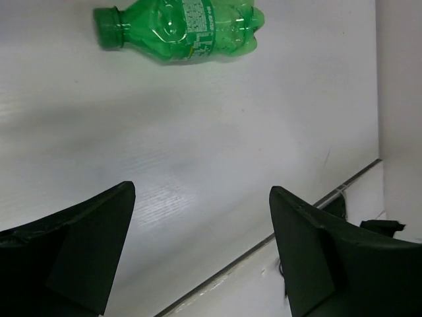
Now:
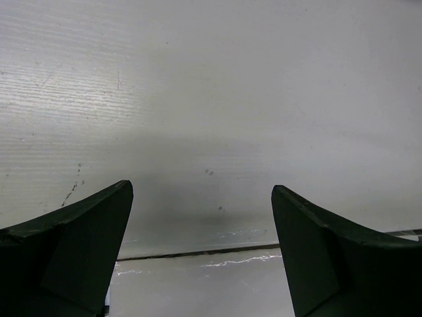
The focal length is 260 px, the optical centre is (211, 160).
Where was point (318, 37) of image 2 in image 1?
[109, 108]
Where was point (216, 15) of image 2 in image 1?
out of view
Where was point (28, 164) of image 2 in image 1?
out of view
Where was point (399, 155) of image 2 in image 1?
[244, 180]
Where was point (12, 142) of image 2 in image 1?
out of view
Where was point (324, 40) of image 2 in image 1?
[118, 108]
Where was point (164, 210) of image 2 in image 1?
out of view
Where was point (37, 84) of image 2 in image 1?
out of view
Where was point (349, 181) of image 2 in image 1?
[201, 229]
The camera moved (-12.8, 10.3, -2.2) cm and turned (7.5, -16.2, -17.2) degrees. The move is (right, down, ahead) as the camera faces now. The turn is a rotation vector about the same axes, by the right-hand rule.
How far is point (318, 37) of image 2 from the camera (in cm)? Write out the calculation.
In image 1: (109, 108)
Lens distortion: small
Corrected for the turn = (109, 108) rotated by (-7.5, 16.2, 17.2) degrees = (201, 129)
Parallax in x = 201 - 318 = -117 px
Pixels from centre = 201 - 211 = -10 px
Depth = (focal length * move right - pixels from centre * move ahead) / parallax = (260 * (-12.8) - (-10) * (-2.2)) / (-117) = (-3328 - 22) / (-117) = -3350 / (-117) = 28.6 cm
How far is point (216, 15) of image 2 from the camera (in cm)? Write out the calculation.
In image 1: out of view, so can't triangulate
Depth by eye ≈ 24.2 cm
